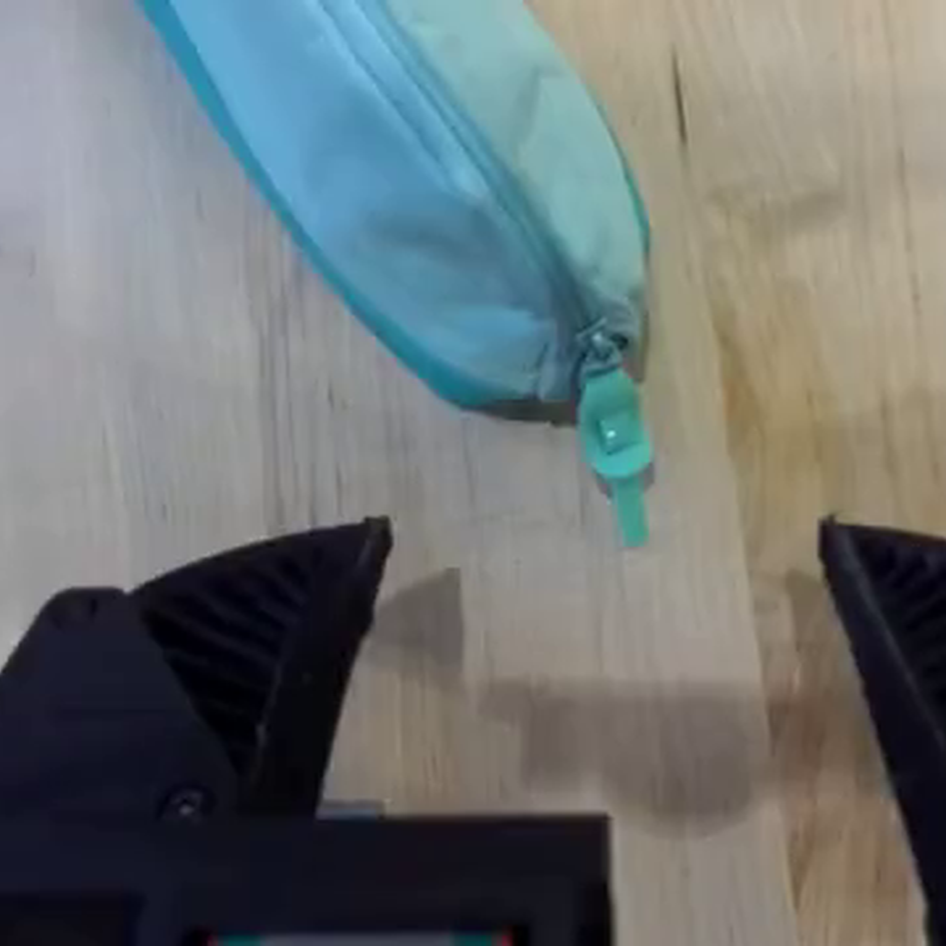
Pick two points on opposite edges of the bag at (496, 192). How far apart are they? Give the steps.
Real span ≈ 8.4 cm
Edge pixels: (349, 303), (599, 116)
Span in the image = √((599 - 349)² + (303 - 116)²) = 312 px
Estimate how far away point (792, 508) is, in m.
0.28
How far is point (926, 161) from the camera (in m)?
0.30
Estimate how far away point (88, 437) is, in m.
0.28
